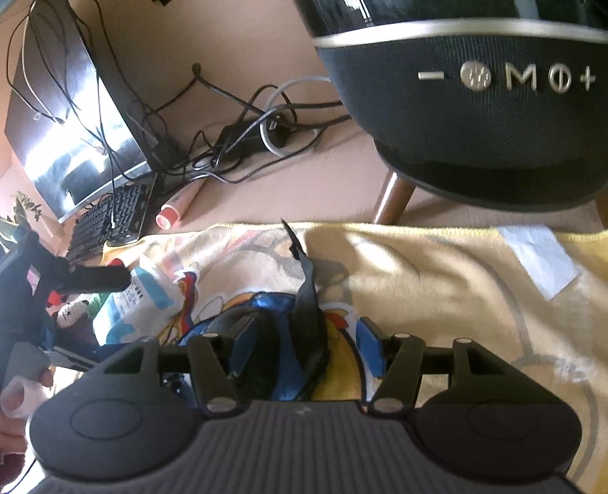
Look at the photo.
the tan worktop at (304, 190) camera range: 0.293 meters.
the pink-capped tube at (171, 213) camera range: 0.365 meters.
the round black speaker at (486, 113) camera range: 0.082 meters.
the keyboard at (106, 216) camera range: 0.473 meters.
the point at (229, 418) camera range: 0.049 meters.
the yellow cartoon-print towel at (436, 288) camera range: 0.158 meters.
